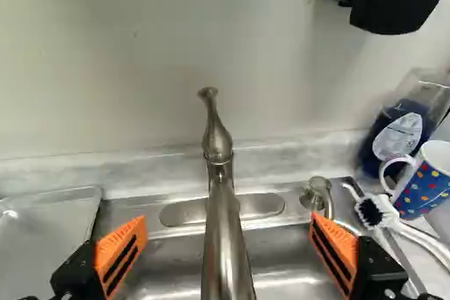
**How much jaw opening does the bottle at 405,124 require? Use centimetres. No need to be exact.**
I'd put it at 9 cm.

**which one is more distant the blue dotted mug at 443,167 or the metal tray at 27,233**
Looks like the metal tray.

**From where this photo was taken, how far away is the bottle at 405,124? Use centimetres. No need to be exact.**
35 cm from the camera.

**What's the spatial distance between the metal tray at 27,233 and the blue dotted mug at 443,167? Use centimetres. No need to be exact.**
Looks like 74 cm.

